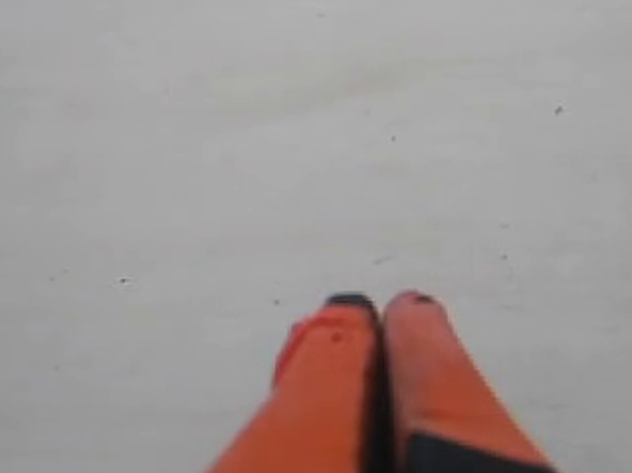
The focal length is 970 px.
### If I'm looking through this camera, how far away is the point at 498,428?
A) 8.9 cm B) 14.9 cm
A)

### Work out how far the point at 474,32 is from the camera's viewpoint.
A) 54.0 cm B) 15.1 cm C) 8.0 cm D) 28.6 cm
A)

### Can you tell if the point at 553,460 is closer to the camera than the point at 456,460?
A) No B) Yes
A)

### distance the point at 474,32 and the point at 456,460
A) 130.7 cm B) 48.3 cm C) 29.3 cm D) 79.4 cm
B)

### The point at 343,436 and the point at 559,333: how much farther off is the second one?
A) 27.8 cm B) 14.7 cm
A)

### In three-dimensional space, how far apart are the point at 343,436 and the point at 559,333?
A) 17.4 cm B) 29.2 cm C) 49.0 cm
B)

